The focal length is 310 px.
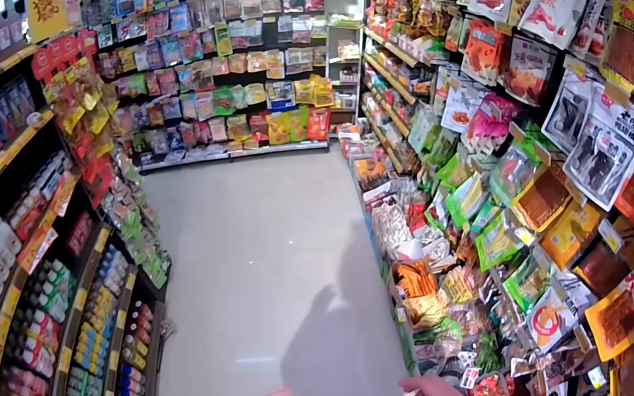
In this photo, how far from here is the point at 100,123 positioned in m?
1.082

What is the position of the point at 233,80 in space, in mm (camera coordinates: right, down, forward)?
(-687, -973, 2372)

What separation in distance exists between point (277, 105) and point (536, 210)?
85.73 inches

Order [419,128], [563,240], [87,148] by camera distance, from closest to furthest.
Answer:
[563,240]
[87,148]
[419,128]

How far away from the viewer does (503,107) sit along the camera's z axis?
42.26 inches

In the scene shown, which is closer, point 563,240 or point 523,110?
point 563,240

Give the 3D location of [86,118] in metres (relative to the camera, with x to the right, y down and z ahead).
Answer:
(-0.913, -0.332, 0.953)

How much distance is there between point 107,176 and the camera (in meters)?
1.155

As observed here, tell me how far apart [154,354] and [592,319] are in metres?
1.858

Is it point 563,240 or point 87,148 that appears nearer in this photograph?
point 563,240

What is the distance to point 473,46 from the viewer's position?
1054 millimetres

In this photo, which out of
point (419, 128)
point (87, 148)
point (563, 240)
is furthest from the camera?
point (419, 128)

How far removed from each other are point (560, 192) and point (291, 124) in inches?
88.16

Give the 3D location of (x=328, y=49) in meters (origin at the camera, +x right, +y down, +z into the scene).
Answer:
(0.091, -1.246, 2.394)

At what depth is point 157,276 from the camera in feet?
5.147

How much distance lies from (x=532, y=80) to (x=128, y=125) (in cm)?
282.9

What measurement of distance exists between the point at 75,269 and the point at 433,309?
60.53 inches

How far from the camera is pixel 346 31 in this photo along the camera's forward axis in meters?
2.339

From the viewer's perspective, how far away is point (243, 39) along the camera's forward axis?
2.111 metres

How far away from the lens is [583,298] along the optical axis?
25.24 inches

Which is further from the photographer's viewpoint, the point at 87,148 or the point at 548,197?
the point at 87,148

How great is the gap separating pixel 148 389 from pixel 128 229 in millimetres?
809

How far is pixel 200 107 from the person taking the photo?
238.6 centimetres
